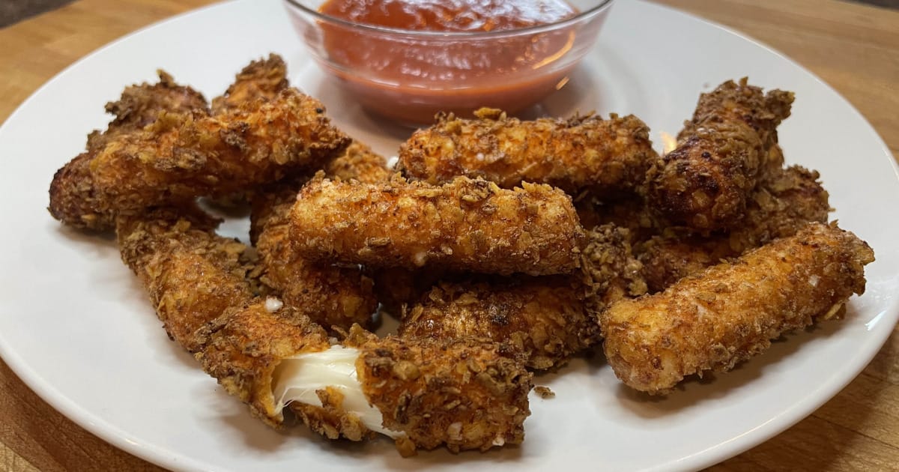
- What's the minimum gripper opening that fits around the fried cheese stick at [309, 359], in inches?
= 1.1
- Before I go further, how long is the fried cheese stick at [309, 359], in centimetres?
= 11.5
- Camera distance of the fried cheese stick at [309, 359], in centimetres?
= 26.4
